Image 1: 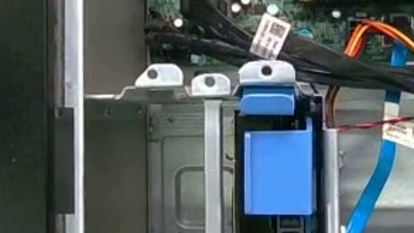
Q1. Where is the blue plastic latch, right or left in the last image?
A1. right

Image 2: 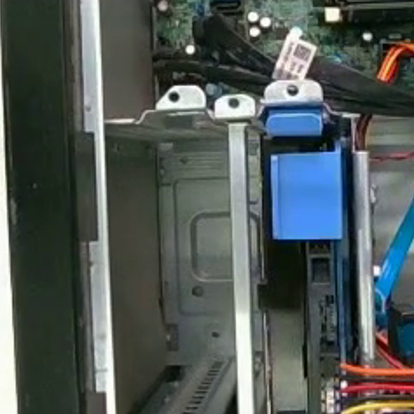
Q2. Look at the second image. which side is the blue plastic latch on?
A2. right

